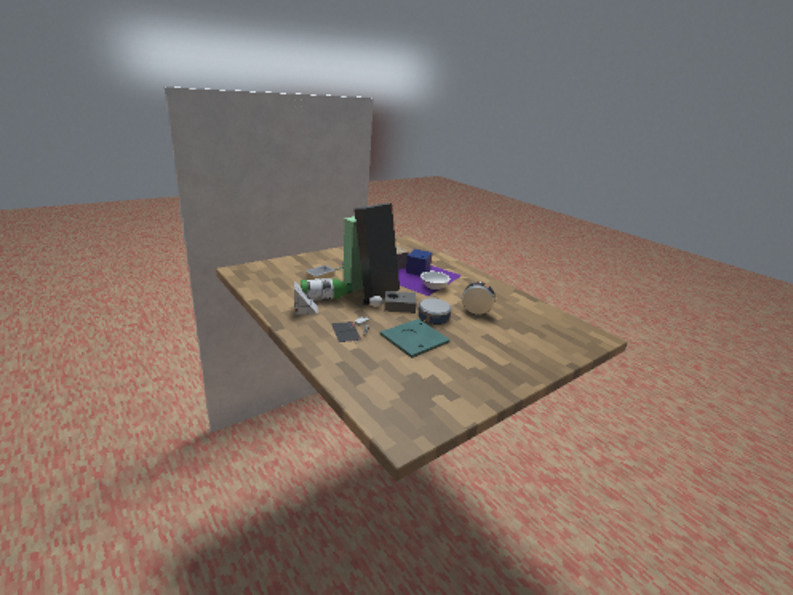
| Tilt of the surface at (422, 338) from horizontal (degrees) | 1 |
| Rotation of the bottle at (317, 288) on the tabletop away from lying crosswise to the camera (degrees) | 16 |
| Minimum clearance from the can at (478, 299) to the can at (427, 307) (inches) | 1.7 |
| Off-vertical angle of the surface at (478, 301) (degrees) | 0 |
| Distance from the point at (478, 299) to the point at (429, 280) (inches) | 8.7 |
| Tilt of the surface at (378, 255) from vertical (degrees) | 13 |
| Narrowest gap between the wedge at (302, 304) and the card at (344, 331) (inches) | 2.3 |
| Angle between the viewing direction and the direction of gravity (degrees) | 64 |
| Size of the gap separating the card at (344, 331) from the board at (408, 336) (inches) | 1.9 |
